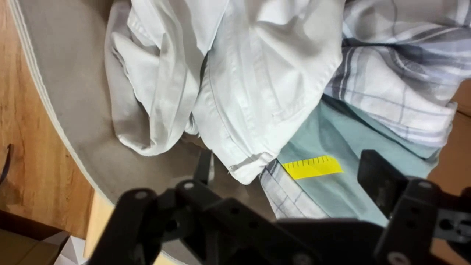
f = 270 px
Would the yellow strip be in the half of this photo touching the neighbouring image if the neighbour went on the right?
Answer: Yes.
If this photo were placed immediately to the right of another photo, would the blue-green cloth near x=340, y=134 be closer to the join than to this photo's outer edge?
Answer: No.
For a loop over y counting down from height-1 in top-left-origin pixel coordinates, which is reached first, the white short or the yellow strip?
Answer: The yellow strip.
